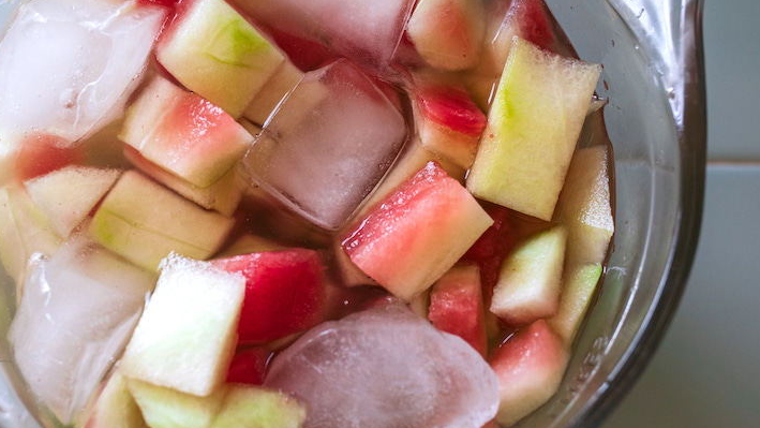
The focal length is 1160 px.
<question>What's the distance from my viewpoint to the red watermelon flesh piece at (416, 232)?</question>
<answer>Maybe 10.8 in.</answer>
<question>I'm curious how wide the red watermelon flesh piece at (416, 232) is.</question>
<answer>1.2 in</answer>
<question>From this vantage point, how far off is the ice cube at (383, 386)?</question>
<answer>Depth: 10.5 in.</answer>
